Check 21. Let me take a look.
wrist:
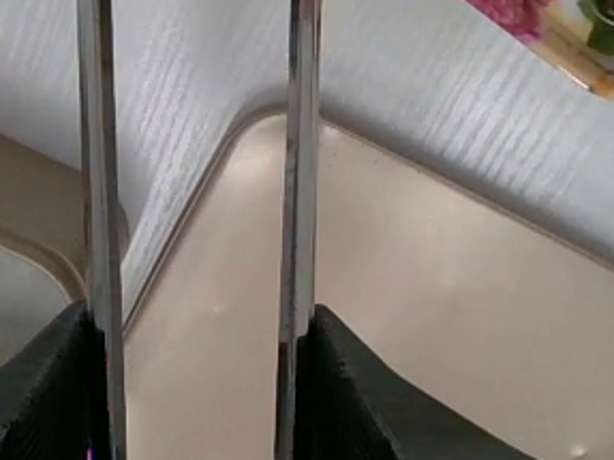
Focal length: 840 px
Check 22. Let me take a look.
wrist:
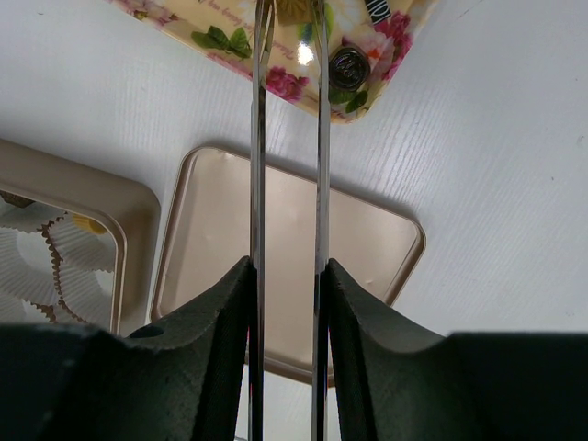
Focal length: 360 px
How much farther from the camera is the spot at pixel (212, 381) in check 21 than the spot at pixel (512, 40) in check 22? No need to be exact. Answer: 3 in
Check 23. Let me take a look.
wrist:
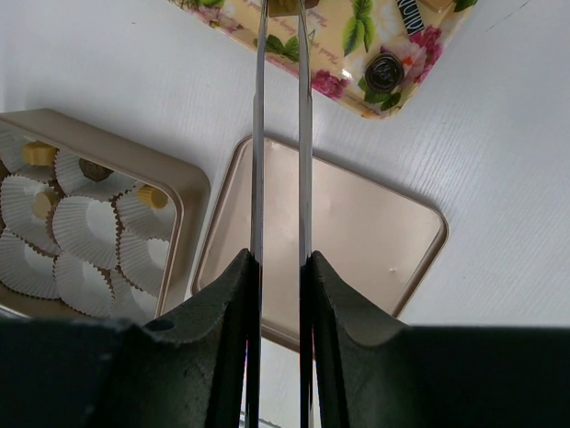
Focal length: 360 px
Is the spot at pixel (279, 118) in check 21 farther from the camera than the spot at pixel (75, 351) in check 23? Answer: yes
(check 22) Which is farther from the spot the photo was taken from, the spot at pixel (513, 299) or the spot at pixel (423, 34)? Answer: the spot at pixel (513, 299)
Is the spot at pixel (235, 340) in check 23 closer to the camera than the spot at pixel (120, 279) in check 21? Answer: yes
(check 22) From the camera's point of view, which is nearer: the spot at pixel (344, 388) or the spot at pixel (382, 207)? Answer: the spot at pixel (344, 388)
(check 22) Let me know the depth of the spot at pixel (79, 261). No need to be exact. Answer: 11 in
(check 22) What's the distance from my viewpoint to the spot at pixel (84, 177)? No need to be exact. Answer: 10 in
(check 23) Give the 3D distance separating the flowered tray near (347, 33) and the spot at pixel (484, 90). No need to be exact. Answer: 4 in
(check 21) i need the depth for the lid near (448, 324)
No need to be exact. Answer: 11 in
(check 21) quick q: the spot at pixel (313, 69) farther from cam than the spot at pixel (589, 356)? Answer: no
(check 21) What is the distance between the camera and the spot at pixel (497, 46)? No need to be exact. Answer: 10 in
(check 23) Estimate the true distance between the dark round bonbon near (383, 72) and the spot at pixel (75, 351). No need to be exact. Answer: 10 in
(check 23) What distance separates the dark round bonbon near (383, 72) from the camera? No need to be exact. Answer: 10 in
